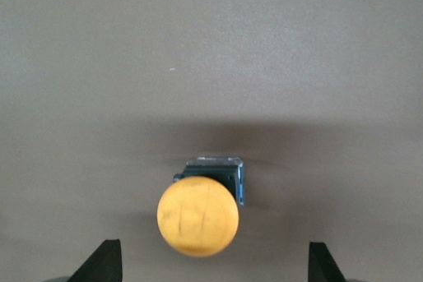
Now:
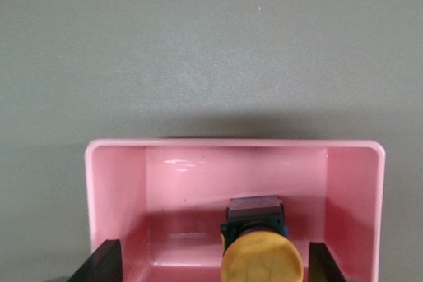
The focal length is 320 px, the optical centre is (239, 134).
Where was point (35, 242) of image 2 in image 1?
out of view
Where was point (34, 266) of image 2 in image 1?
[417, 105]
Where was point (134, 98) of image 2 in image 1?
out of view
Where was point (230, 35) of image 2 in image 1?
out of view
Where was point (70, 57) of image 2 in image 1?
out of view
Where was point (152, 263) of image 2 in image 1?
out of view
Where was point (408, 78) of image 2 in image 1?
out of view
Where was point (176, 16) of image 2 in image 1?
out of view
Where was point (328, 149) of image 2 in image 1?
out of view
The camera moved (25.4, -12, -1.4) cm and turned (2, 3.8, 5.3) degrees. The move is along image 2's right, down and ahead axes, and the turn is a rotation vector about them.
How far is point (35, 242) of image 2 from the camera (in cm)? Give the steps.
Match in image 1: out of view, so can't triangulate
Estimated depth ~ 23.1 cm
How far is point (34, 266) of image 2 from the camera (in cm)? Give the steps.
Match in image 1: (417, 105)
Lens distortion: small
Without the rotation = (417, 105) rotated by (-2, -3.8, -5.3) degrees = (387, 102)
Parallax in x = 387 - 34 = 353 px
Pixels from centre = 387 - 239 = 148 px
Depth = (focal length * move right - pixels from centre * move ahead) / parallax = (320 * 25.4 - 148 * (-1.4)) / 353 = (8128 - (-207.2)) / 353 = 8335.2 / 353 = 23.6 cm
